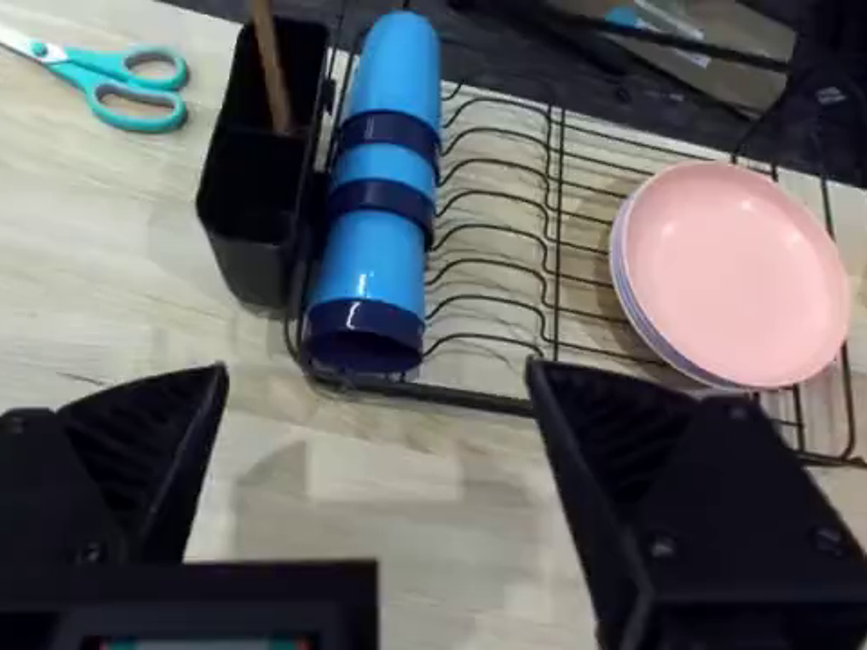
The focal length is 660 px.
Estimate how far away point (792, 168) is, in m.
1.67
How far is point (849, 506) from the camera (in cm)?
48.6
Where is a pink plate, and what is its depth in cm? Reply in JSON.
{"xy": [730, 271], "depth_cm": 49.8}
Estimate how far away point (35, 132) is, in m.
0.48
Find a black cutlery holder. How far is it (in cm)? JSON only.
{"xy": [255, 181], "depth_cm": 41.9}
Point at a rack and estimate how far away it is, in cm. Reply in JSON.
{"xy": [557, 235], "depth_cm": 52.3}
